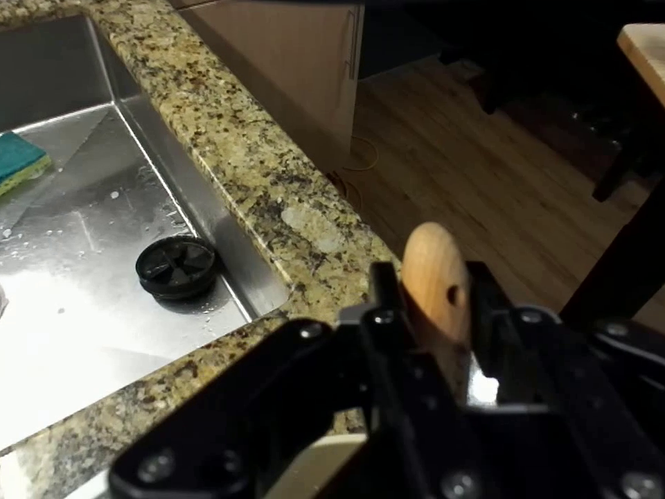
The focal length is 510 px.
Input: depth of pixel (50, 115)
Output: about 0.717 m
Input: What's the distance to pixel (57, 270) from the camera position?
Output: about 0.583 m
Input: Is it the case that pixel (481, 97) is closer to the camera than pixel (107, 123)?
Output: no
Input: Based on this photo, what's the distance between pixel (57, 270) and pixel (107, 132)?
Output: about 0.233 m
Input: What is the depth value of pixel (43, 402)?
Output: about 0.491 m
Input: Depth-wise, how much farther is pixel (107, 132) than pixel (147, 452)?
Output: about 0.635 m
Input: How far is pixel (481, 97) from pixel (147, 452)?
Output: about 2.125 m
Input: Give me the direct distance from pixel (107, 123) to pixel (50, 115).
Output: about 0.075 m
